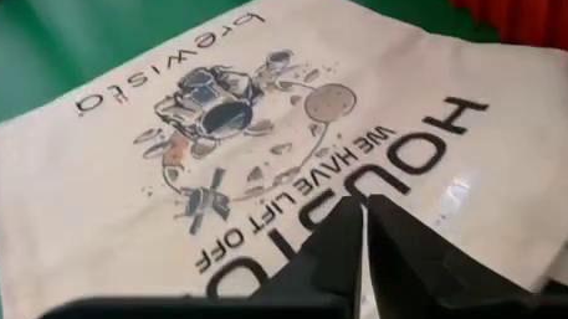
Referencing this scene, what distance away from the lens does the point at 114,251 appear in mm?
223

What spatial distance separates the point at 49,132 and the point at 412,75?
0.885 ft

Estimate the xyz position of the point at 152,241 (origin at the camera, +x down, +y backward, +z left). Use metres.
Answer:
(0.043, -0.221, 0.069)

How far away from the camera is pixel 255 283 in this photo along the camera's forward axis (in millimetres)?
187

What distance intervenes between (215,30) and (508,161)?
0.906 ft

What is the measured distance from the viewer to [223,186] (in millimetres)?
236

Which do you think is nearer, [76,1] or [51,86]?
[51,86]

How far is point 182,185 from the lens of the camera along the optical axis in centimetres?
24.5

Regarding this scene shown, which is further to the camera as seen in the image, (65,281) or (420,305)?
(65,281)

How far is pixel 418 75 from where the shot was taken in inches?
10.15

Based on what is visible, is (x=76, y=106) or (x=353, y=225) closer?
(x=353, y=225)

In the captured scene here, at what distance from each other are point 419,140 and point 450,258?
16.2 centimetres

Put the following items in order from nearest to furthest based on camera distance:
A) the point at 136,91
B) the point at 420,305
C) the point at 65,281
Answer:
the point at 420,305
the point at 65,281
the point at 136,91

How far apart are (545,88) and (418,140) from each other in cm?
7.3

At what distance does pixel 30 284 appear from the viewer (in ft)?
0.727

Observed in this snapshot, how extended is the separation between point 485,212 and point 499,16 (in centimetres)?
15.7

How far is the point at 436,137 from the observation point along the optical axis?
21.8cm

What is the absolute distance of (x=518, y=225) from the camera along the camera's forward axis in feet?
0.554

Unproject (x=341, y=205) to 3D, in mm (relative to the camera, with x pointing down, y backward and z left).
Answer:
(11, -94, -14)

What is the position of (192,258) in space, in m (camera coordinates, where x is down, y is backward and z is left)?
(0.049, -0.207, 0.045)

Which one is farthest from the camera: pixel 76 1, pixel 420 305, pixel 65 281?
pixel 76 1

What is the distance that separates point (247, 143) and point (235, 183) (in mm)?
31

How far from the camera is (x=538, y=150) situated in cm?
18.7
